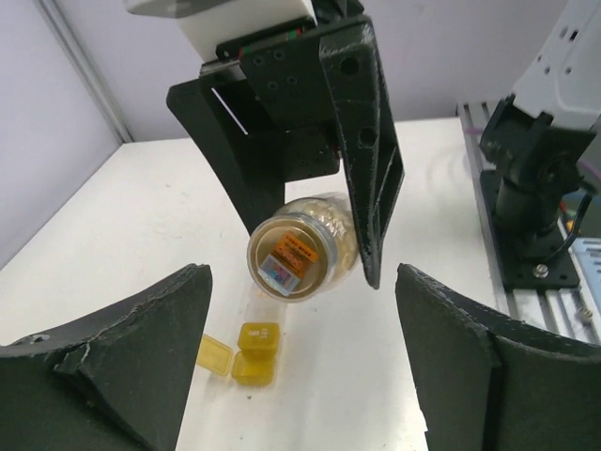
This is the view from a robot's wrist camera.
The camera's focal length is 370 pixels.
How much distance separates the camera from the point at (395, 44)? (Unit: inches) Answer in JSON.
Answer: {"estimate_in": 24.1}
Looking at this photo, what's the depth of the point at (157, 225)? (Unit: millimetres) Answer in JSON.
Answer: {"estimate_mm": 575}
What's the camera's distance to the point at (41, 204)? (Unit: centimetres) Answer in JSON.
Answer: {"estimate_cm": 66.1}
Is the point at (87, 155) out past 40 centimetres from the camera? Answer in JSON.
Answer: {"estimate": true}
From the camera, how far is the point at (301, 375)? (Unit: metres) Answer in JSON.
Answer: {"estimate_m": 0.356}
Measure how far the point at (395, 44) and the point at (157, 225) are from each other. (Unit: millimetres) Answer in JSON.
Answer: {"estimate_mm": 491}
